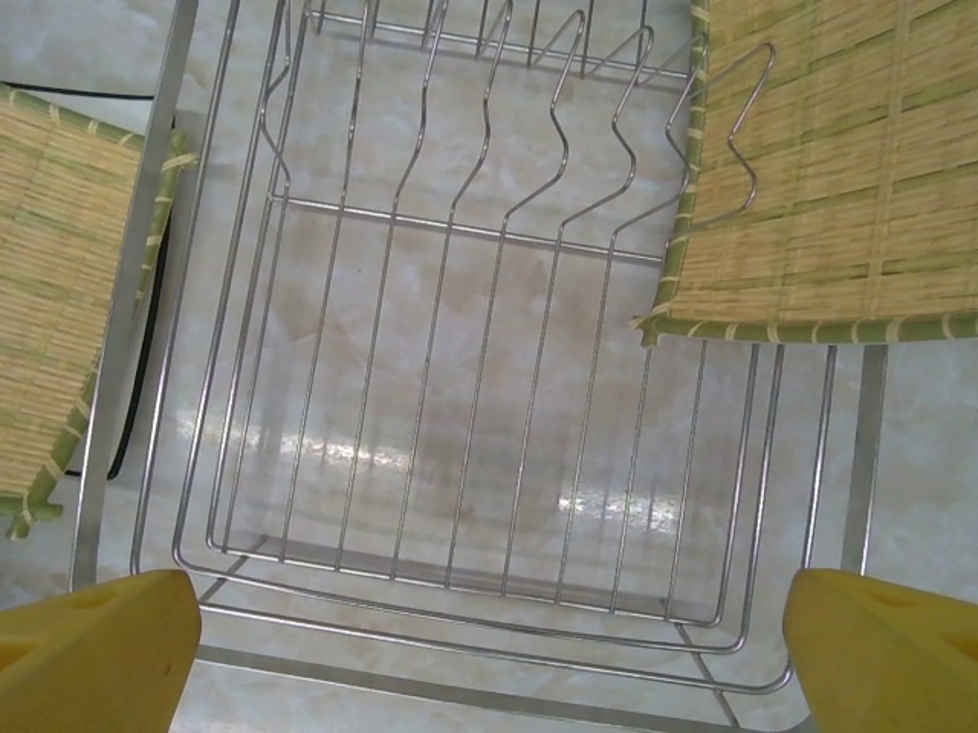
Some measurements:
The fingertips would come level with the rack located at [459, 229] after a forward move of 0.287 meters.
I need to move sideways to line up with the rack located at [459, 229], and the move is 0.017 meters to the left.
